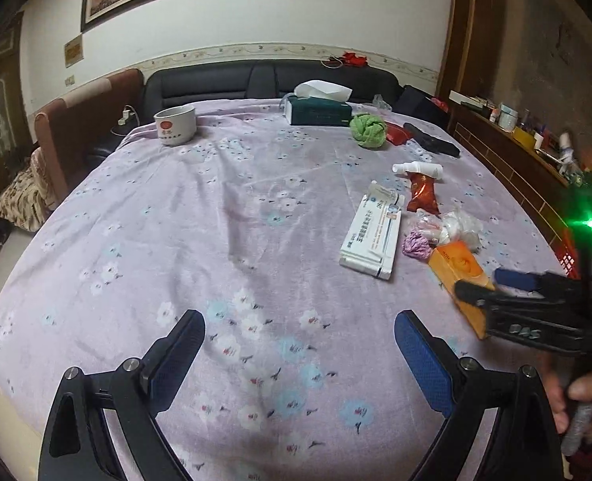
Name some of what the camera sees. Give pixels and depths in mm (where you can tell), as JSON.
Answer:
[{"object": "white mug", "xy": [174, 125], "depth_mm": 383}, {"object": "carton", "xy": [458, 269], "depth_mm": 200}, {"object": "cluttered shelf", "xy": [539, 147]}]

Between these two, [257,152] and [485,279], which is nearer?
[485,279]

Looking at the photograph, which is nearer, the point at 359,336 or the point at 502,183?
the point at 359,336

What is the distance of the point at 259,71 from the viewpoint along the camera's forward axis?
1.284m

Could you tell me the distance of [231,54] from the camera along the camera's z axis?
1.349 meters

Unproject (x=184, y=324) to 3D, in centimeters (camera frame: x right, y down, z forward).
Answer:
(-4.8, 3.5, 9.2)

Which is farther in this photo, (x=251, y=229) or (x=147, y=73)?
(x=147, y=73)

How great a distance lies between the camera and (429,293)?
20.8 centimetres

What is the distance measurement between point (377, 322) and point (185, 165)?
1.141 feet

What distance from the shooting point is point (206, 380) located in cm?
14.1

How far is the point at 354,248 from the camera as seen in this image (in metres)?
0.224

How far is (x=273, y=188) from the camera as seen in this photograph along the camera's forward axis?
312 millimetres

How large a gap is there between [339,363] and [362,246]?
0.368 feet

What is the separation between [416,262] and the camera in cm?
23.6

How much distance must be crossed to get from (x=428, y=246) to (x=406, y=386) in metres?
0.144

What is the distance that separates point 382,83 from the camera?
4.283ft

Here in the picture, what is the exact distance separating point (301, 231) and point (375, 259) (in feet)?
0.275

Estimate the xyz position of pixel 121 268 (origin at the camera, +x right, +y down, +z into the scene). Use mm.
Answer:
(-177, 28, 200)
